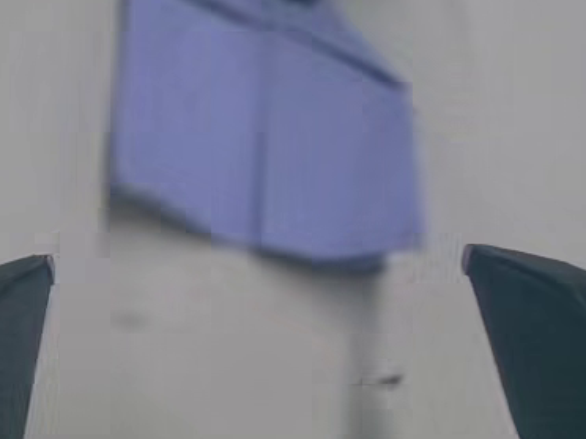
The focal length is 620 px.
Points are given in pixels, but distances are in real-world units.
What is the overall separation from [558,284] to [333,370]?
72 mm

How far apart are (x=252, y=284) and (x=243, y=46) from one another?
71mm

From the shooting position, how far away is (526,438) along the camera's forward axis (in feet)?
0.28

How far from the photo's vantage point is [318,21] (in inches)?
7.83

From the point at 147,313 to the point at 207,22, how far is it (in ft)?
0.29

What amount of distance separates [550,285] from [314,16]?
5.50 inches

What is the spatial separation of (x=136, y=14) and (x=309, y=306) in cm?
8.9

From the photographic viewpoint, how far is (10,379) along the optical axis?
0.08 m

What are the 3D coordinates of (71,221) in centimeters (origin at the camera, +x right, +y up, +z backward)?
(-4.8, 0.0, -13.1)

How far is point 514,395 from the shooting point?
88mm

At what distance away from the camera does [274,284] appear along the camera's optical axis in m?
0.15

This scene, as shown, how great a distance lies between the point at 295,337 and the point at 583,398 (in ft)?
0.25

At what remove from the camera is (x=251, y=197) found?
150 mm

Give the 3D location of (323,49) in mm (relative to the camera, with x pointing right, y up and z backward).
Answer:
(9, 52, -192)

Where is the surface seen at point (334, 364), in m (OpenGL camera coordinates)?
(0.009, -0.033, -0.145)

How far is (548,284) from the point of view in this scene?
84 millimetres

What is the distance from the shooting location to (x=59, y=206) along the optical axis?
0.13 meters

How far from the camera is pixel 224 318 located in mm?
138
